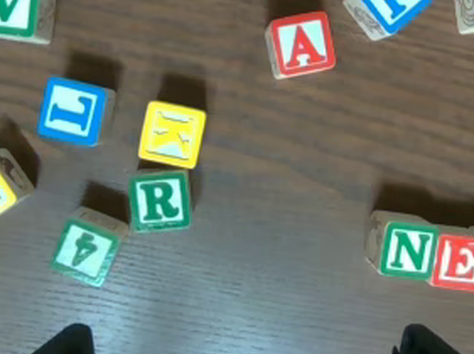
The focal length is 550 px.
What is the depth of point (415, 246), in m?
0.295
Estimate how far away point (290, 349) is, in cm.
33.0
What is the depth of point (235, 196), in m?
0.318
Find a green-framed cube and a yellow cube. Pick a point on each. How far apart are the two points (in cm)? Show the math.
Green-framed cube: at (159, 189), depth: about 28.5 cm
Yellow cube: at (174, 125), depth: about 28.2 cm
Gap in the image plane: about 3.4 cm
Depth gap = 28.5 - 28.2 = 0.3 cm
Total distance = sqrt(gap in the image plane^2 + depth gap^2) = sqrt(3.4^2 + 0.3^2) = 3.4 cm
